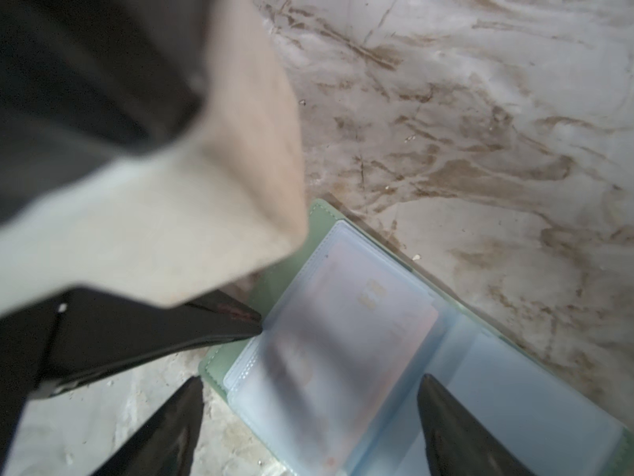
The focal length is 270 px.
Work out which of the point at (x=465, y=420) and the point at (x=461, y=261) is closer to the camera.
point at (x=465, y=420)
Not the pixel distance, the real one: how far is the point at (x=94, y=402) from the point at (x=461, y=261) (inches)?
8.1
depth check: the point at (x=457, y=370) beyond the point at (x=419, y=116)? Write 1 for yes and 0 for no.
0
